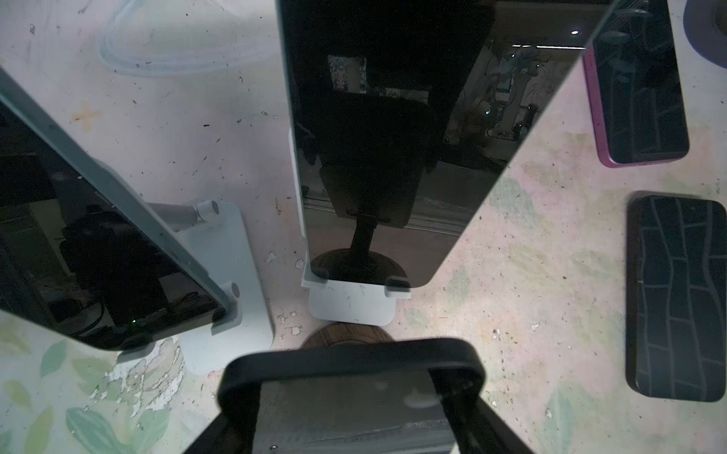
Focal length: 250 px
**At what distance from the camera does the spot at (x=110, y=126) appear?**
about 20.7 centimeters

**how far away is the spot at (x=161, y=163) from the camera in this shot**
about 20.5 centimeters

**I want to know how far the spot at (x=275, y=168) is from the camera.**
about 20.7 centimeters

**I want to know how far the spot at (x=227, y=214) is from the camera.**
about 20.3 centimeters

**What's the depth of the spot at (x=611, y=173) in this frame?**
about 21.4 centimeters

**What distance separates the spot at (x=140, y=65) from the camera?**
about 21.1 centimeters

